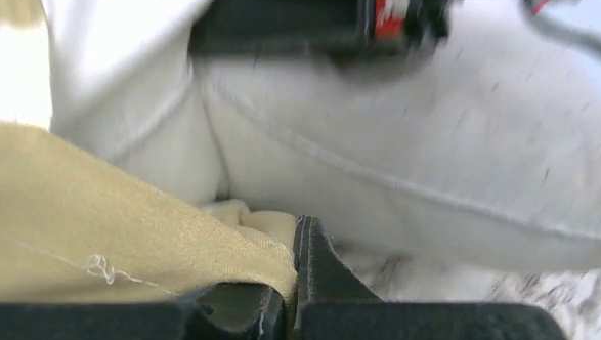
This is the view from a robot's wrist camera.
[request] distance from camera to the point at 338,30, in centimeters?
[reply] 15.1 cm
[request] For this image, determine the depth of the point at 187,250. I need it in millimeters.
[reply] 104 mm
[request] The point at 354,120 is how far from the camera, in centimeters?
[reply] 19.3 cm
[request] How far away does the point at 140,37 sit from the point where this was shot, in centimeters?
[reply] 16.4 cm
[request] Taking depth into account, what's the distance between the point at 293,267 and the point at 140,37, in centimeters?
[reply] 11.2 cm
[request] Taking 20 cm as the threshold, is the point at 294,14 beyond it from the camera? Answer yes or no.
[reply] no
